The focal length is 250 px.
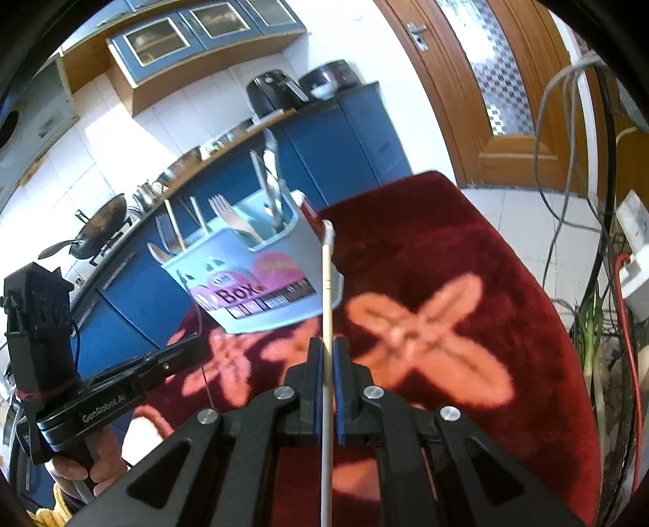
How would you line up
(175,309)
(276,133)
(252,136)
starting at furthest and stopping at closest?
(276,133) → (252,136) → (175,309)

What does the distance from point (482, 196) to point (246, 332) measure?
143.6 cm

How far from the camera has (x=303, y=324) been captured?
11.05 inches

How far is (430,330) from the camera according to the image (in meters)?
0.193

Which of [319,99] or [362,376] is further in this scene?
[319,99]

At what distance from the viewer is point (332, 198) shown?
105.0 centimetres

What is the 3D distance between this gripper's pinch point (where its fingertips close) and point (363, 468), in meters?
0.092

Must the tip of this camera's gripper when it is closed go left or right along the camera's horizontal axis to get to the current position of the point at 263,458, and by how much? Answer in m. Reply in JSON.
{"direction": "left", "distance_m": 0.017}

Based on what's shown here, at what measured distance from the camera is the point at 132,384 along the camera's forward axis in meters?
0.097

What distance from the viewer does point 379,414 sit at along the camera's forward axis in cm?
6.9

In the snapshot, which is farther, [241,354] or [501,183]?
[501,183]

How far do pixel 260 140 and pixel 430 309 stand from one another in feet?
2.756

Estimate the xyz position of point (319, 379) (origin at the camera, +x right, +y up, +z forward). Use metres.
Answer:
(-0.002, -0.036, 0.088)

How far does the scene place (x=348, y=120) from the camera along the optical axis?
1.033m

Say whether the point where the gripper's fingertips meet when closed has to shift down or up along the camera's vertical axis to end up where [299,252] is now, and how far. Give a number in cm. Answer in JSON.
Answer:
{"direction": "up", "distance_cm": 6.5}

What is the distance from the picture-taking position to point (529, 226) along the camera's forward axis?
0.853m

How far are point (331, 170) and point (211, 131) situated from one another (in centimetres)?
72.0

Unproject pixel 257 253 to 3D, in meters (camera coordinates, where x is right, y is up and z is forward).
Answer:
(-0.066, 0.027, 0.238)

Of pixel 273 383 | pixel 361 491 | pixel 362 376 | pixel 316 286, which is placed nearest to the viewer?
pixel 362 376

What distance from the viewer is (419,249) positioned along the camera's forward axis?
0.278 metres

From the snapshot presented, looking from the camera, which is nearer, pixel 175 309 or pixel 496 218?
pixel 175 309

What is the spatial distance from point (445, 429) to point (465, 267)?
207 millimetres

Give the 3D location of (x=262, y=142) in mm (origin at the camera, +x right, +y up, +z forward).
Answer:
(-228, 504, 779)

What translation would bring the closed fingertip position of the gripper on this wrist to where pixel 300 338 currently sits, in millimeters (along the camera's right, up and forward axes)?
(-27, -25, 131)

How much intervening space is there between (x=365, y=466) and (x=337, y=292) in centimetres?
19.1

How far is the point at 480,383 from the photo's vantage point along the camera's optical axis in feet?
0.440

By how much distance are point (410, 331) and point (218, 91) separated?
1551mm
